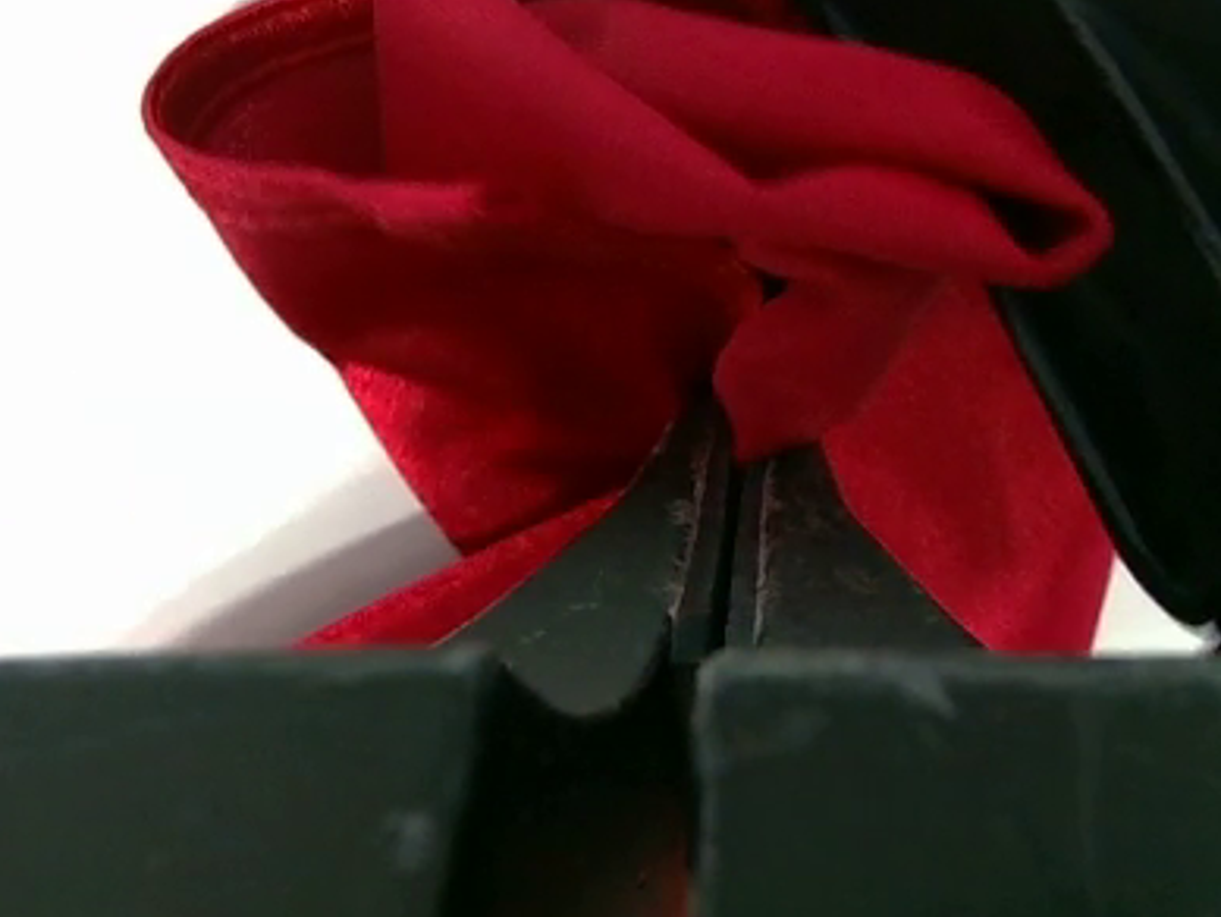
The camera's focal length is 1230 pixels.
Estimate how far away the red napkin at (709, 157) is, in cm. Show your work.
Physical size: about 8.7 cm
Endpoints: (164, 151), (1055, 162)
Size in pixels = sqrt((1055 - 164)^2 + (162 - 151)^2) = 891 px
Distance from the camera = focal length * physical size / size in pixels = 1230 * 8.7 / 891 = 12.0 cm
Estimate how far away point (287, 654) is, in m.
0.035
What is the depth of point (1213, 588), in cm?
10.1
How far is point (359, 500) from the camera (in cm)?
16.5
